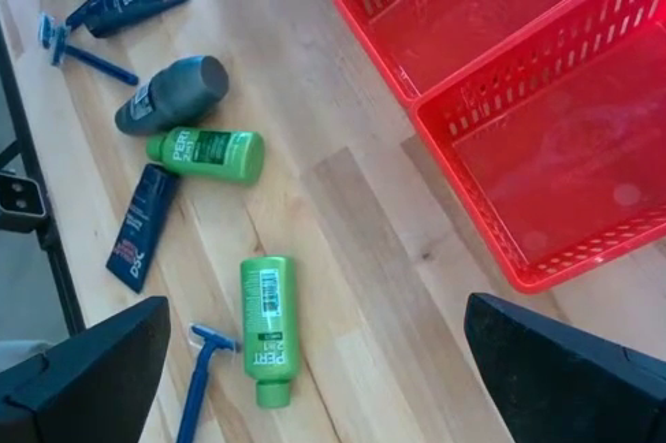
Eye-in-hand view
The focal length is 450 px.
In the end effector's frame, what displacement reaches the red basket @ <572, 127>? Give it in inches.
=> 6.0 inches to the right / 1.2 inches up / 6.4 inches forward
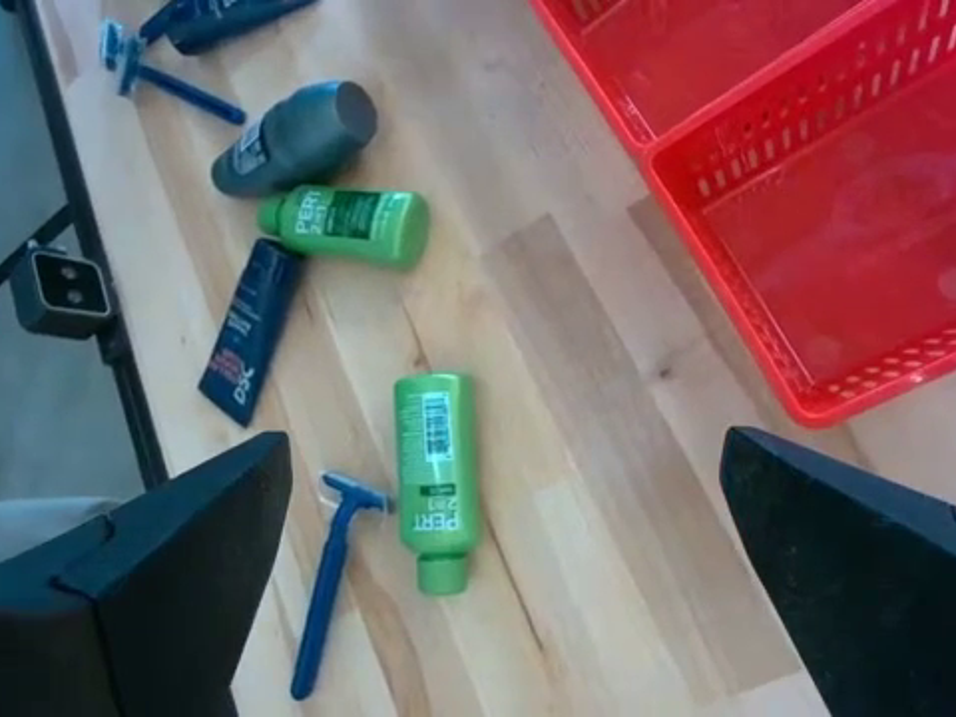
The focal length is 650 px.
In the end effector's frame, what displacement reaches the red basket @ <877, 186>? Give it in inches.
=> 6.0 inches to the right / 1.2 inches up / 6.4 inches forward
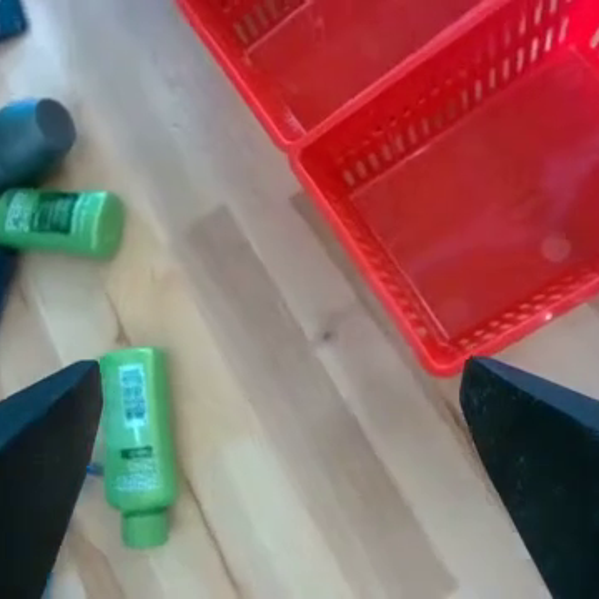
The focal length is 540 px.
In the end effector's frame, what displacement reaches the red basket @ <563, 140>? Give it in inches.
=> 5.3 inches to the right / 1.5 inches up / 6.3 inches forward
